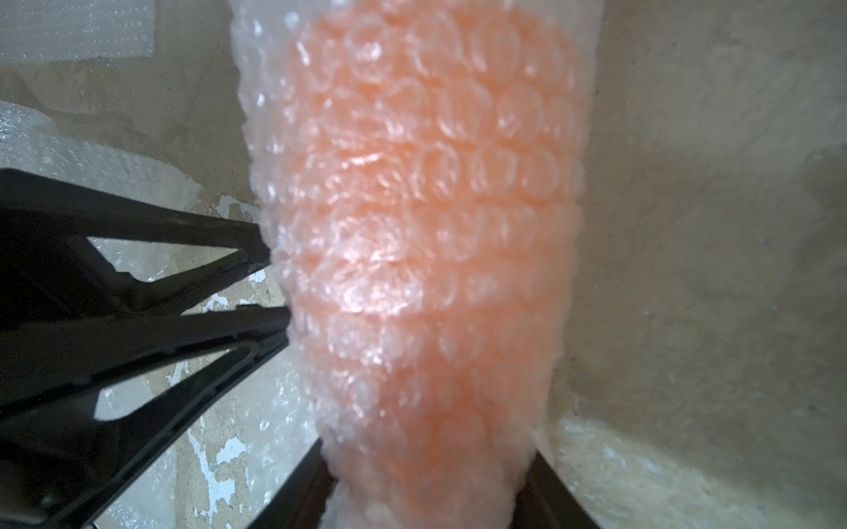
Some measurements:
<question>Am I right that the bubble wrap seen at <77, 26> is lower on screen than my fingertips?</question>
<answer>No.</answer>
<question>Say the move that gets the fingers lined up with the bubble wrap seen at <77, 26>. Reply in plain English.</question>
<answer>31 centimetres to the left and 15 centimetres up to line up with the bubble wrap seen at <77, 26>.</answer>
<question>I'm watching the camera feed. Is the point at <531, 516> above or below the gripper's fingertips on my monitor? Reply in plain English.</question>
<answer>The point at <531, 516> appears below the gripper's fingertips in the picture.</answer>
